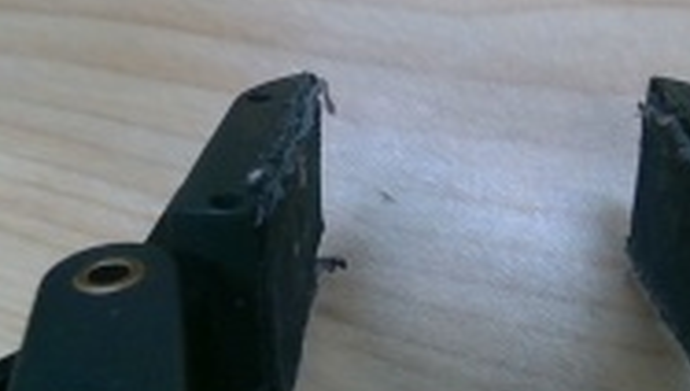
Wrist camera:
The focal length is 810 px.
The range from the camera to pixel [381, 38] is 0.130 metres.
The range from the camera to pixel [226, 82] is 0.131 metres.
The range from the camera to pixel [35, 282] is 0.121 metres.
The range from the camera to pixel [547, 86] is 0.123 metres.
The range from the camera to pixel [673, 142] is 0.084 metres.
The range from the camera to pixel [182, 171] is 0.125 metres.
